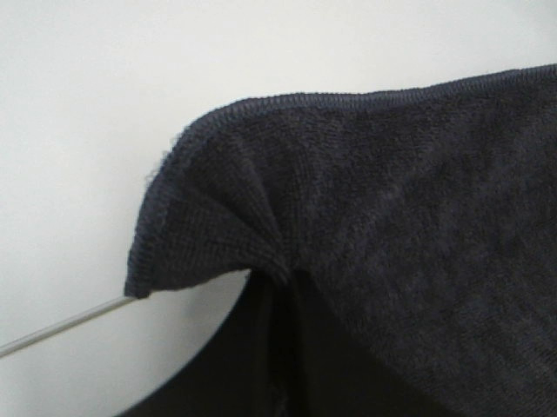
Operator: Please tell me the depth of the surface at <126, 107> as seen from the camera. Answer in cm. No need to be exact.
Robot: 22 centimetres.
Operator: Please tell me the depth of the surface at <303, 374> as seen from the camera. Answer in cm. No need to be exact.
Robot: 7 centimetres.
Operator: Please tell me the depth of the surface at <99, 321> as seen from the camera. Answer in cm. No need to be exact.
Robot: 18 centimetres.
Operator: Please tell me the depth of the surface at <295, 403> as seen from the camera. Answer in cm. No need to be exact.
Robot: 9 centimetres.
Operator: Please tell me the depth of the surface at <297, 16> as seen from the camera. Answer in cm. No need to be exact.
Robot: 26 centimetres.
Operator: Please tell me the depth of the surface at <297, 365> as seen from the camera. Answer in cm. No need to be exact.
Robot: 9 centimetres.
